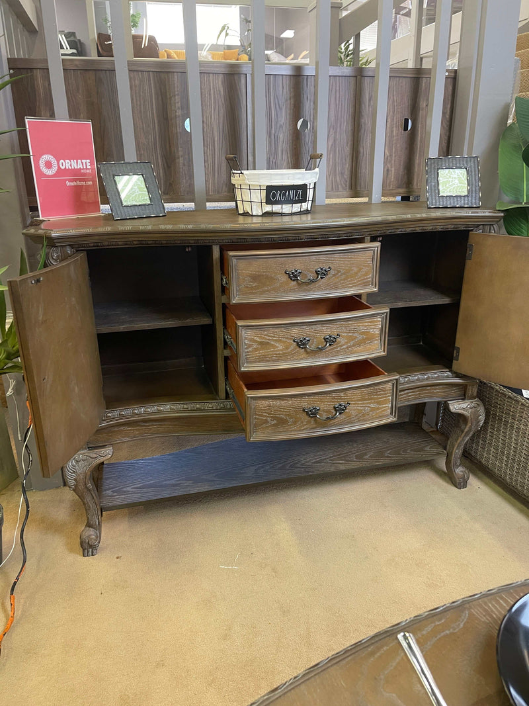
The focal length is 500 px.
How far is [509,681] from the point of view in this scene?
553mm

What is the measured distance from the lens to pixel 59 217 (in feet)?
4.48

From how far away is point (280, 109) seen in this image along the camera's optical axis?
170 centimetres

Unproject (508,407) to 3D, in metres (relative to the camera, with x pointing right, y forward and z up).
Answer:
(0.81, 1.66, -0.18)

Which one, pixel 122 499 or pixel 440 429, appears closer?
pixel 122 499

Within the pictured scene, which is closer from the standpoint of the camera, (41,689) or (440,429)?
(41,689)

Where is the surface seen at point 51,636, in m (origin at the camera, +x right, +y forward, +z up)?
(-0.51, 1.19, -0.67)

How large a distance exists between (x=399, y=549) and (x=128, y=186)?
1280 mm

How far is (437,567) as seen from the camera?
1.38 meters

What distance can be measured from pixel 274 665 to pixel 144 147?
1.52 metres

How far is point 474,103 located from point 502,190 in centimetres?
33

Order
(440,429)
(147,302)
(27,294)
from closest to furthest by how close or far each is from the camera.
(27,294) → (147,302) → (440,429)

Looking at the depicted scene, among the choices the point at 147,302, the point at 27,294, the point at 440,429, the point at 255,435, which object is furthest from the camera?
the point at 440,429

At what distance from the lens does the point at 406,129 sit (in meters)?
1.83

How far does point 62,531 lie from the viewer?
5.04ft

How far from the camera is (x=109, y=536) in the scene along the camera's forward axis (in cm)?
152

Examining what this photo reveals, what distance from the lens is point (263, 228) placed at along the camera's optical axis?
4.18ft

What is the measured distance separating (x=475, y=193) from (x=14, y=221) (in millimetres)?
1458

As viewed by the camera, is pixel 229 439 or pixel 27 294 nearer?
pixel 27 294

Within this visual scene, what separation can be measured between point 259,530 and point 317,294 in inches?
29.6

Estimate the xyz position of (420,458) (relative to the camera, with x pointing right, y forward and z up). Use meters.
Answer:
(0.55, 1.76, -0.37)

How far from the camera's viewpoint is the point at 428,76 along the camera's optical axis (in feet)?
5.90

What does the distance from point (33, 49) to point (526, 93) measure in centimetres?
322
